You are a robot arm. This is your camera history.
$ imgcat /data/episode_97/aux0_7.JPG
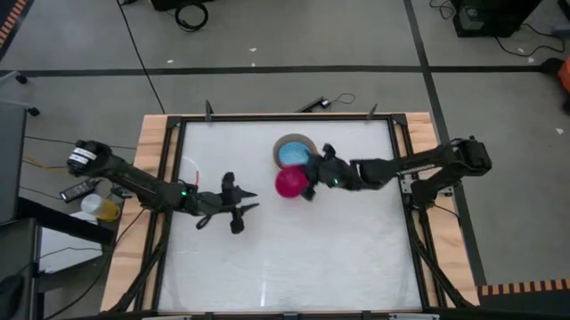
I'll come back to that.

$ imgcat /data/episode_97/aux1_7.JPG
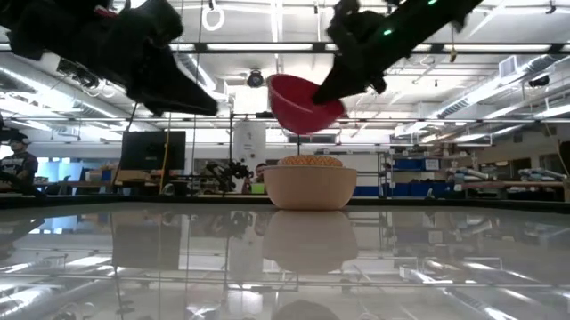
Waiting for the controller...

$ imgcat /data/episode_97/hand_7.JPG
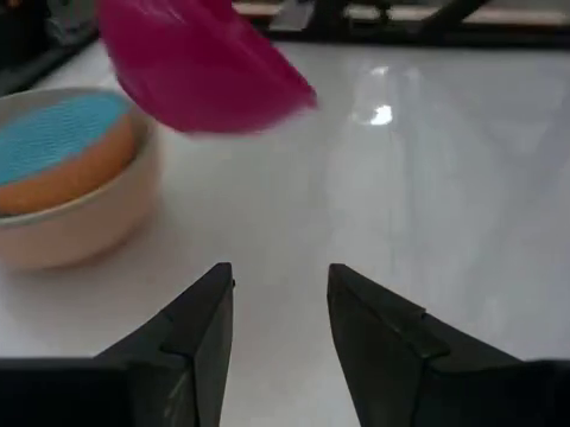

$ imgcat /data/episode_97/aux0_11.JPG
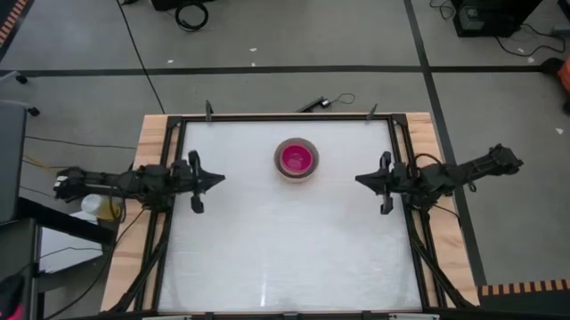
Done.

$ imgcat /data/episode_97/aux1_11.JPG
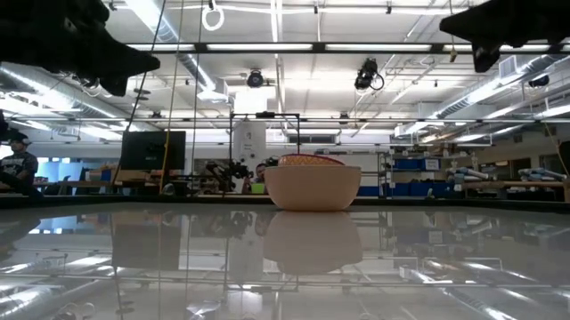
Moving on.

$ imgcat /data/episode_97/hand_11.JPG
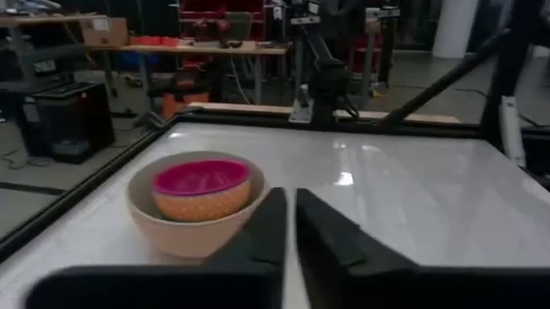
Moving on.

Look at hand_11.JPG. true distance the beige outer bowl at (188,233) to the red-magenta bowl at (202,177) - 9.2 centimetres
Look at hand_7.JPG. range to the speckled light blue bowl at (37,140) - 25.1 centimetres
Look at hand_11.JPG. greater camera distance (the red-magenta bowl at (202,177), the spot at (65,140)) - The spot at (65,140)
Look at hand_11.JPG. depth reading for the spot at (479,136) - 70.9 centimetres
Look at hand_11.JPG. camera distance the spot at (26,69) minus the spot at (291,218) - 245.7 centimetres
